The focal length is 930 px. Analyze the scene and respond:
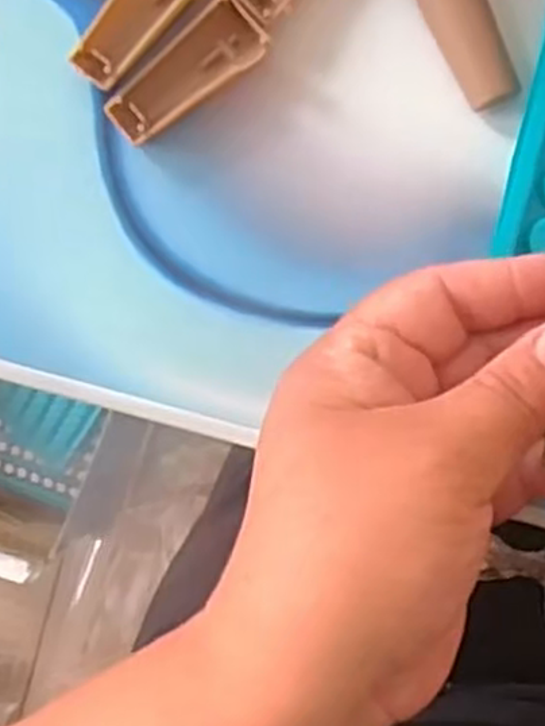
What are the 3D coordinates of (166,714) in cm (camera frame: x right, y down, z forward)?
(-2.4, 7.8, 20.7)

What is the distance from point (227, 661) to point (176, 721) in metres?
0.02

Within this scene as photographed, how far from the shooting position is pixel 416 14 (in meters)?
0.28

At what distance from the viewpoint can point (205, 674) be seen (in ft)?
0.68

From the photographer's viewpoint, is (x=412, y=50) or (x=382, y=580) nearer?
(x=382, y=580)

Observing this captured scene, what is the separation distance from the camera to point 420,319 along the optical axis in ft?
0.78

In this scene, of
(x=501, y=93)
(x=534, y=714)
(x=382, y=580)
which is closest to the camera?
(x=382, y=580)

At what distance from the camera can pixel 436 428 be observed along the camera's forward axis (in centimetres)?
21.1

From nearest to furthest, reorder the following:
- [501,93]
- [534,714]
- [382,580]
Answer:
1. [382,580]
2. [501,93]
3. [534,714]

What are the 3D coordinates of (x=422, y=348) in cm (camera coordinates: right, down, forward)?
(3.8, -0.4, 23.7)

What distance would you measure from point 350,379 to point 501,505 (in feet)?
0.21

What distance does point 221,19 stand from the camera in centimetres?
27.8

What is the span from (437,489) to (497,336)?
0.197 ft

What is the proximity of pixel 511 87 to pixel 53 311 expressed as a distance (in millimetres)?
153

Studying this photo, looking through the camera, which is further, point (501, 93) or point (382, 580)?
point (501, 93)

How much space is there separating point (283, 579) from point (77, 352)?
0.12 meters

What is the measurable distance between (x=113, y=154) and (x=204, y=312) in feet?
0.18

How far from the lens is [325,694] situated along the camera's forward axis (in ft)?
0.65

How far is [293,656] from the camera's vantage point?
0.650 feet

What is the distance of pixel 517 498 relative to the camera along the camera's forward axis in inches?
10.07

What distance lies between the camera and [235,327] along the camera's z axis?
11.18 inches

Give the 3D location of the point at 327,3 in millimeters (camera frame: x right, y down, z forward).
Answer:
(16, -107, 280)

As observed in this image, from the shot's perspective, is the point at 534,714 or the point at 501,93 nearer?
the point at 501,93
